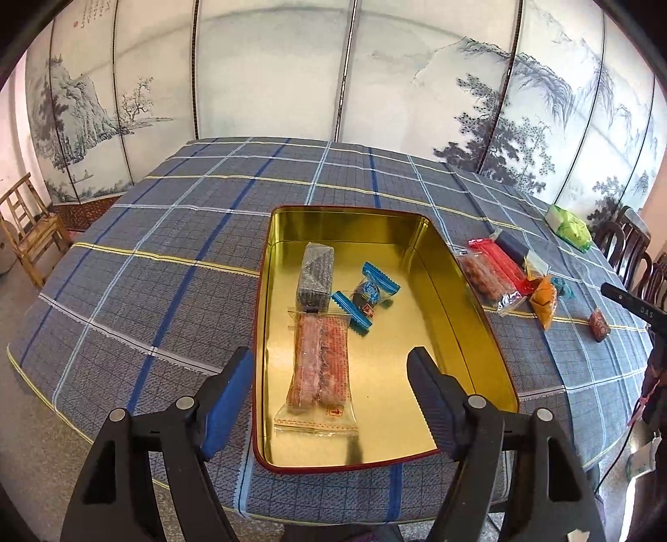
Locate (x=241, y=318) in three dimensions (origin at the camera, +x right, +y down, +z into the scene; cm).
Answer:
(-7.9, 3.0, 21.5)

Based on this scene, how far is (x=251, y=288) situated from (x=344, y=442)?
0.161 metres

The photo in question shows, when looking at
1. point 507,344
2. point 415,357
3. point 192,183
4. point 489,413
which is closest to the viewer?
point 489,413

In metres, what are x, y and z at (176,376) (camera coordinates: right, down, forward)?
(-0.124, 0.074, 0.168)

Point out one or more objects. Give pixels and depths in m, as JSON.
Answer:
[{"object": "long sausage packet", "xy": [319, 366], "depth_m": 0.173}, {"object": "plaid-clothed table", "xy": [174, 234], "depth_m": 0.283}, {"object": "gold-lined toffee tin", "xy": [453, 292], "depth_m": 0.228}, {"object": "blue twist-wrapped candy", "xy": [367, 294], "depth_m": 0.218}, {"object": "grey wrapped bar", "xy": [316, 272], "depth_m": 0.211}]

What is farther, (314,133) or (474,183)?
(314,133)

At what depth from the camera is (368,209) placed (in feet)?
0.876

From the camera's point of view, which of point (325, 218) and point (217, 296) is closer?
point (217, 296)

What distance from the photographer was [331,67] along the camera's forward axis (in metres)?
0.545

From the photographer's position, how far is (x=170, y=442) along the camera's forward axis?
2.05 inches

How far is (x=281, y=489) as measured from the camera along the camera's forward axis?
0.414ft

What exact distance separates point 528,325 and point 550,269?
7.64 inches

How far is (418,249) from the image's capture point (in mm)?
293

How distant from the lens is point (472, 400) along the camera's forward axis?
0.071m

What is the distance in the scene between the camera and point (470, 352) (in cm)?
19.8

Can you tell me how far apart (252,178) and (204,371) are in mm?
339

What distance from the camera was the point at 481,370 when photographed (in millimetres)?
179

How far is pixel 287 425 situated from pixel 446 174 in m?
0.613
